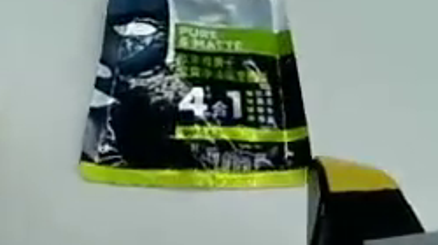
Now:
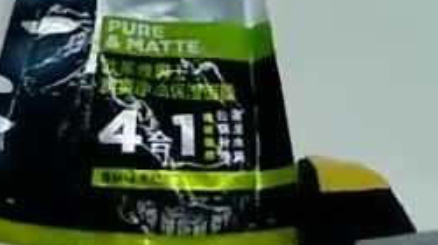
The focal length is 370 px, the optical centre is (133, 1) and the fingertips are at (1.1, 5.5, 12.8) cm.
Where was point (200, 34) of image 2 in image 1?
[242, 36]
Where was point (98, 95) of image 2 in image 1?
[177, 78]
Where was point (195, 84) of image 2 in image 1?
[240, 71]
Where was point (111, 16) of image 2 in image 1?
[180, 23]
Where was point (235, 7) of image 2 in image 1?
[266, 18]
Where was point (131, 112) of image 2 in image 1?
[199, 89]
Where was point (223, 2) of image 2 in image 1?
[257, 14]
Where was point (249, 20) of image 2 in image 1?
[276, 27]
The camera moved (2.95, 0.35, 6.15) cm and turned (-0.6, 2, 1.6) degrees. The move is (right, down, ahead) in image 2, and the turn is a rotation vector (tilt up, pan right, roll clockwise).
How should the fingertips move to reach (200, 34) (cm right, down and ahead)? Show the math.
Same point in image 1: (242, 36)
Lens distortion: too large to triangulate
Depth by eye ≈ 15.1 cm
Right of the camera = (x - centre x) × depth / focal length = (200 - 133) × 15.1 / 370 = 2.7 cm
Down from the camera = (y - centre y) × depth / focal length = (34 - 1) × 15.1 / 370 = 1.3 cm
Offset = (right, down, depth) - fingertips = (2.7, 1.3, 15.1) - (1.1, 5.5, 12.8) = (1.6, -4.2, 2.3) cm
Would the fingertips close on that exact spot? no
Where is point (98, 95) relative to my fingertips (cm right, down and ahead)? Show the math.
Same point in image 1: (177, 78)
Lens distortion: small
Corrected for the turn = (177, 78) rotated by (0.6, -2, -1.6) degrees = (166, 73)
Parallax in x = 166 - 98 = 68 px
Pixels from centre = 166 - 133 = 33 px
Depth = (focal length × move right - pixels from centre × move ahead) / parallax = (370 × 2.95 - 33 × 6.15) / 68 = (1091.5 - 202.95) / 68 = 888.55 / 68 = 13.1 cm
Right of the camera = (x - centre x) × depth / focal length = (98 - 133) × 13.1 / 370 = -1.2 cm
Down from the camera = (y - centre y) × depth / focal length = (95 - 1) × 13.1 / 370 = 3.3 cm
Offset = (right, down, depth) - fingertips = (-1.2, 3.3, 13.1) - (1.1, 5.5, 12.8) = (-2.3, -2.2, 0.3) cm
Would the fingertips close on that exact spot? no
